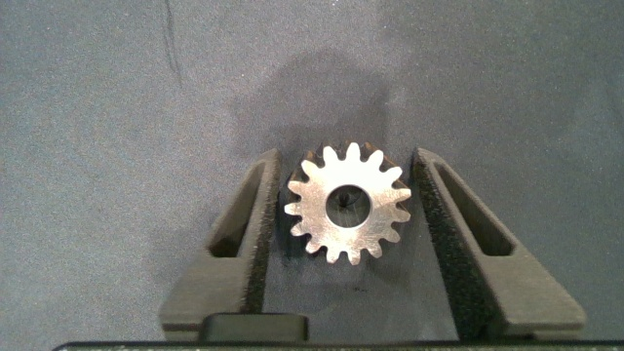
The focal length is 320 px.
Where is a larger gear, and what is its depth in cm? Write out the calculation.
Pixel: (352, 180)
Edge pixels: (344, 251), (353, 142)
Size in the image = √((353 - 344)² + (251 - 142)²) = 109 px
Physical size ≈ 3.5 cm
Distance from the camera = focal length × physical size / size in the image = 320 × 3.5 / 109 = 10.3 cm
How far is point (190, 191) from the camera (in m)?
0.130
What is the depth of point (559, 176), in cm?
12.5
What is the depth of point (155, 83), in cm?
12.1
